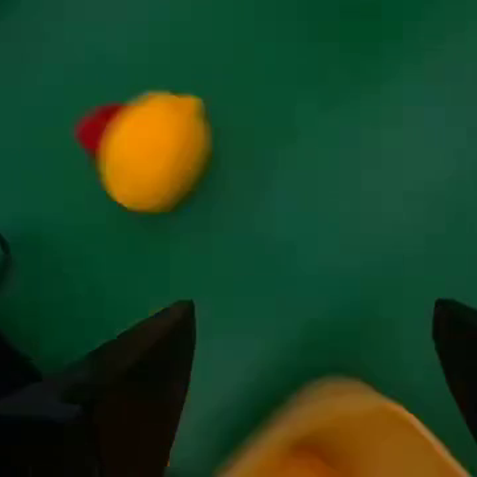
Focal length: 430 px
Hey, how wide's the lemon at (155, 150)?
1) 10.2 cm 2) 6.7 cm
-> 2
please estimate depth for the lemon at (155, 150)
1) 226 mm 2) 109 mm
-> 1
